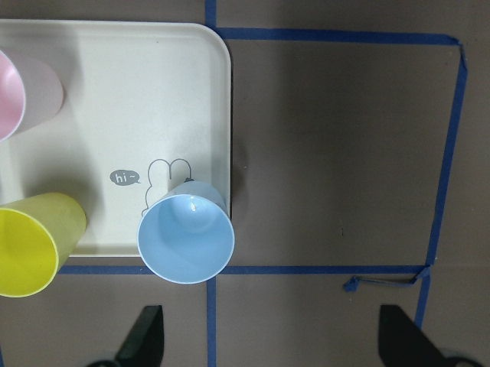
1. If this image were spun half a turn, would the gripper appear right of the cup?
No.
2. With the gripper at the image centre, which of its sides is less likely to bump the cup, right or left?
Right.
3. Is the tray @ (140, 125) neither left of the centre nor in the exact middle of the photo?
No.
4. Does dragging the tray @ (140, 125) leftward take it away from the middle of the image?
Yes.
